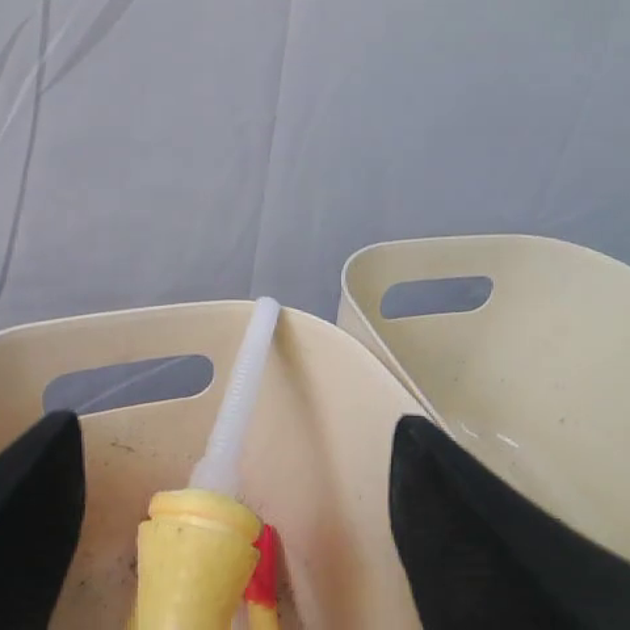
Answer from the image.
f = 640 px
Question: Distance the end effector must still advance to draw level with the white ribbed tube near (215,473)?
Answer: Approximately 81 mm.

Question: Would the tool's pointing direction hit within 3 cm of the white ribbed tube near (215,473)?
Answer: no

